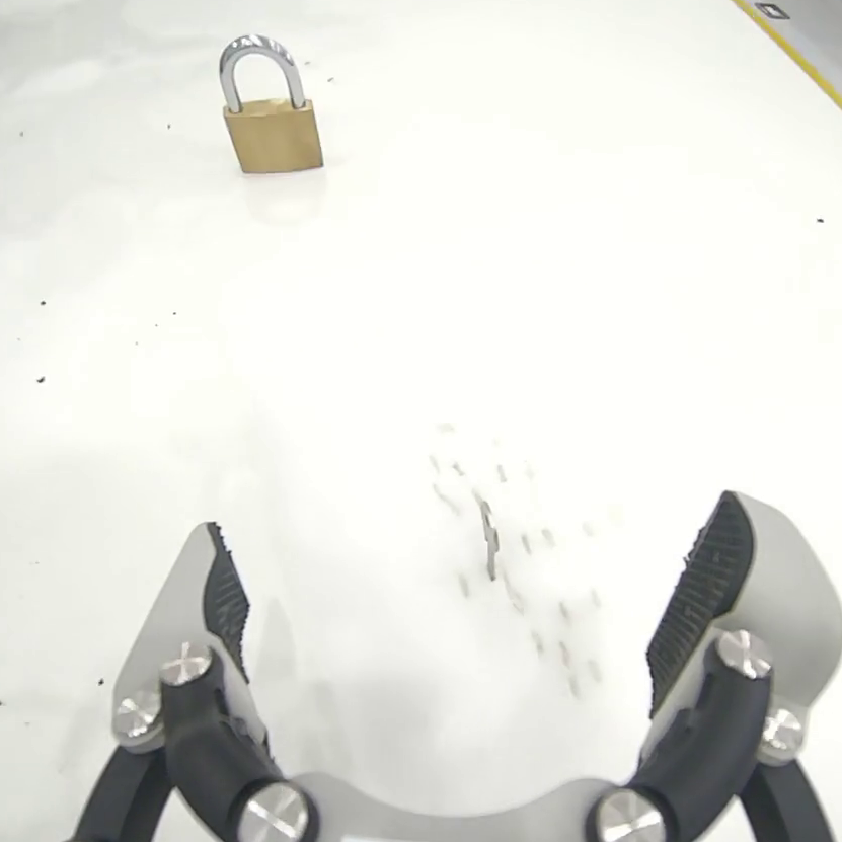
Input: Find the true width of the padlock.
[A] 4.2 centimetres
[B] 8.1 centimetres
Output: [A]
Input: The small grey key — depth?
[A] 19.1 centimetres
[B] 28.7 centimetres
Output: [A]
